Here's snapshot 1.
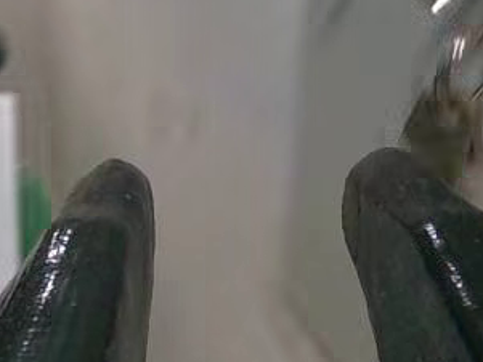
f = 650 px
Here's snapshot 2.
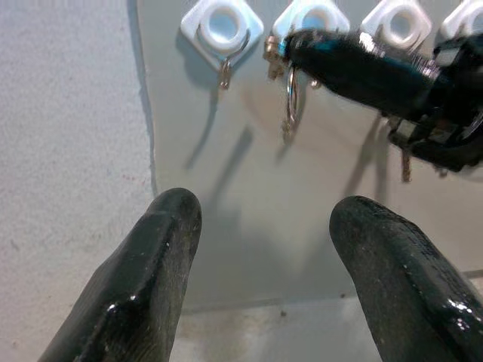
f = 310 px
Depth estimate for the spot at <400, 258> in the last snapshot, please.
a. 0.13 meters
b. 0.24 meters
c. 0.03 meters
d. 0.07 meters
d.
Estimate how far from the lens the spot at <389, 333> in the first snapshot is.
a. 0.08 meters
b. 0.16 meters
a.
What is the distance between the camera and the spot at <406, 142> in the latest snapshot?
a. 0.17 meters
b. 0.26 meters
a.
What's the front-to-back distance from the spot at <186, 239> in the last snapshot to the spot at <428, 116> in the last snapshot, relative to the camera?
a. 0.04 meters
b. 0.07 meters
b.
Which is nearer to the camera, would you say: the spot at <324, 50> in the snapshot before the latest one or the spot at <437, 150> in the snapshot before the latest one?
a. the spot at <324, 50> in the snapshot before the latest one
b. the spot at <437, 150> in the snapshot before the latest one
b.
